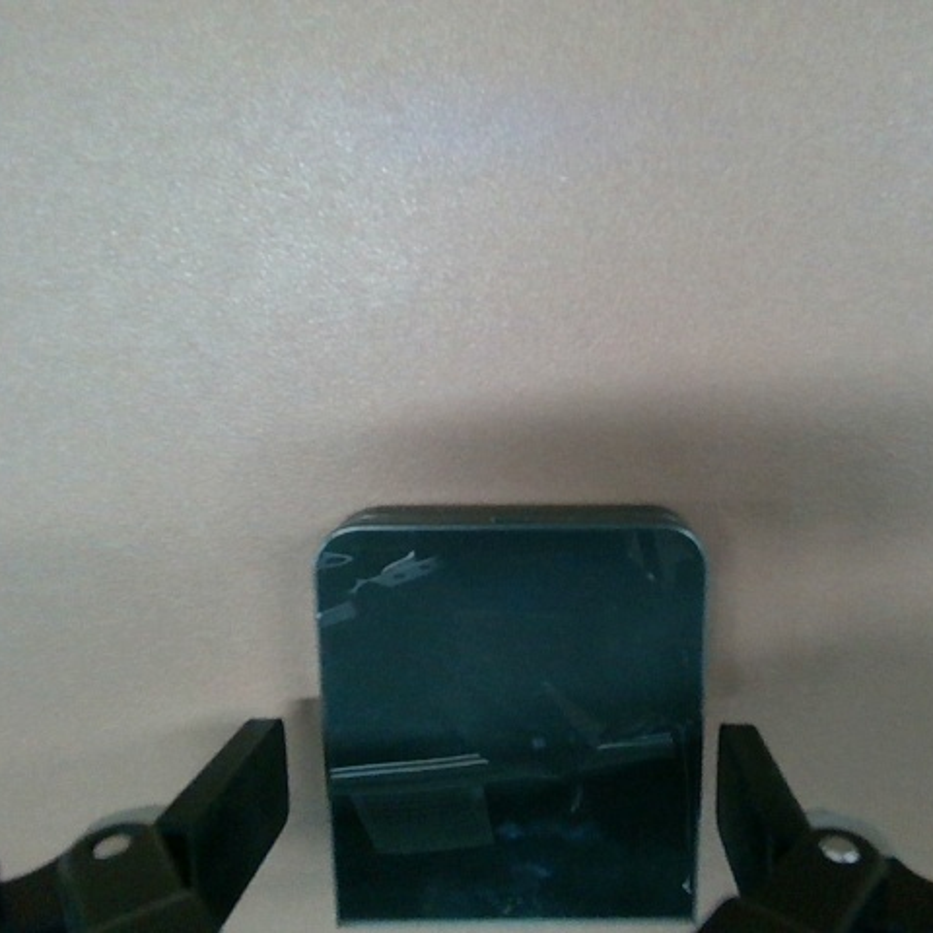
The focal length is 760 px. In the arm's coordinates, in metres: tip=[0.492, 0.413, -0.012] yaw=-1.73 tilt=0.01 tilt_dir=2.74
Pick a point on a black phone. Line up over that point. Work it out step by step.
Black phone: pixel (512, 720)
Spot straight below the gripper: (509, 743)
Gap right in the image ≈ 0.003 m
Gap up in the image ≈ 0.016 m
Image right, in the arm's axes = (cos(yaw), sin(yaw)) = (cos(-1.73), sin(-1.73)) = (-0.159, -0.987)
Image up, in the arm's axes = (-sin(yaw), cos(yaw)) = (0.987, -0.159)
Move = gap right × image right + gap up × image up = 0.003 × (-0.159, -0.987) + 0.016 × (0.987, -0.159) = (0.015, -0.006) m
Target = tip + move = (0.492, 0.413) + (0.015, -0.006) = (0.507, 0.407) m
Distance to move = √(0.015² + (-0.006)²) = 0.016 m
Lined up already (within 0.02 m)? 0.016 < 0.02, so yes
